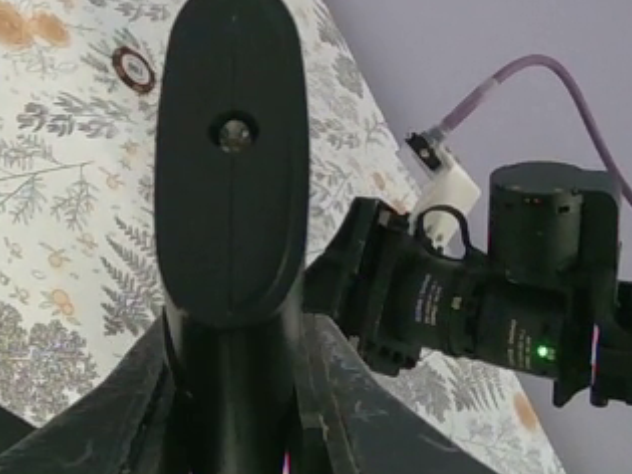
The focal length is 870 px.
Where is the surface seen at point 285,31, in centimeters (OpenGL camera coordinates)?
(-0.3, 2.1, -8.6)

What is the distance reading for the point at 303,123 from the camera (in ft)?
0.276

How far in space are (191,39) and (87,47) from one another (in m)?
0.564

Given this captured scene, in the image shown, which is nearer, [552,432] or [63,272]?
[63,272]

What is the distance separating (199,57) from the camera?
85 millimetres

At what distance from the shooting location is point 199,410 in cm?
9.8

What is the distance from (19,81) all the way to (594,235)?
1.183ft

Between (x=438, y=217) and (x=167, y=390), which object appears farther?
(x=438, y=217)

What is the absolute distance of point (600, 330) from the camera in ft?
1.523

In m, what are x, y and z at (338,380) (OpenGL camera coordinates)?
(0.003, -0.018, -0.108)

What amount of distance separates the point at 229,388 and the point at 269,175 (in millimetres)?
24

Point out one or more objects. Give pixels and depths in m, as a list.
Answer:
- remote (231, 165): 0.083 m

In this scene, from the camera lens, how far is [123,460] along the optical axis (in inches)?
3.24

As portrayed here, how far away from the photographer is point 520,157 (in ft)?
3.041

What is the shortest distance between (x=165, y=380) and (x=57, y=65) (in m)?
0.519

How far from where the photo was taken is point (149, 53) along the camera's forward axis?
67.6cm

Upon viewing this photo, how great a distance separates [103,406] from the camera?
0.097 metres

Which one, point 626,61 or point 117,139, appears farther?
point 626,61
